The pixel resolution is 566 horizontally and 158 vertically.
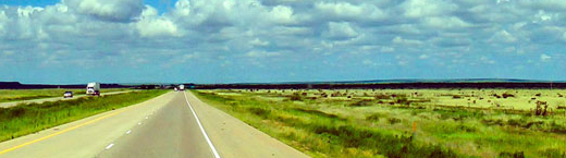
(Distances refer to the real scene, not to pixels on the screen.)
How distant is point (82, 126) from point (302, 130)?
12.2 m

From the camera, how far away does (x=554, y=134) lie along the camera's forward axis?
3367 cm

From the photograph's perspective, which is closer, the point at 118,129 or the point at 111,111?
the point at 118,129

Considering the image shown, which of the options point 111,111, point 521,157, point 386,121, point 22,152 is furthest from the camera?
point 111,111

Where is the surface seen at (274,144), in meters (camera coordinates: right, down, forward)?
(-0.32, 2.53, 23.32)

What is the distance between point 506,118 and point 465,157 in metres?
23.2

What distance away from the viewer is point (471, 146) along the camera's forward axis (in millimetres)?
27056

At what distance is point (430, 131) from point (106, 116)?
2474cm

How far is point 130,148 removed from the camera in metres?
20.3

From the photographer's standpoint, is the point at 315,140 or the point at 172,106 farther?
the point at 172,106

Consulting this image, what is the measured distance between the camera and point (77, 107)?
58326 millimetres

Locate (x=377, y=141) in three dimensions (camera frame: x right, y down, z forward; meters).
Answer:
(4.19, 2.78, 27.23)

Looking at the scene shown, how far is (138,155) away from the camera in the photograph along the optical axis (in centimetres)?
1827

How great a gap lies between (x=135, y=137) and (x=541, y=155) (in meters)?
16.5

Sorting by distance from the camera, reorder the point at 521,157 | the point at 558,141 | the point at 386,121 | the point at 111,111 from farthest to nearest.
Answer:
the point at 111,111 → the point at 386,121 → the point at 558,141 → the point at 521,157

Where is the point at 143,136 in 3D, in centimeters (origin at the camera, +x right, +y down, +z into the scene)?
(-605, 249, 2577)

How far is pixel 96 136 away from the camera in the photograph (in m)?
25.9

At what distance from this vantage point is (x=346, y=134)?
30424 millimetres

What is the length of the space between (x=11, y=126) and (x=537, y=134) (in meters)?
27.8

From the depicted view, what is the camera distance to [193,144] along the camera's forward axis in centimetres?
2239

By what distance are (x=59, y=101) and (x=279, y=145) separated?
55.8 metres

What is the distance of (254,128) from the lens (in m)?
33.6

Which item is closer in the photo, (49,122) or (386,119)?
(49,122)
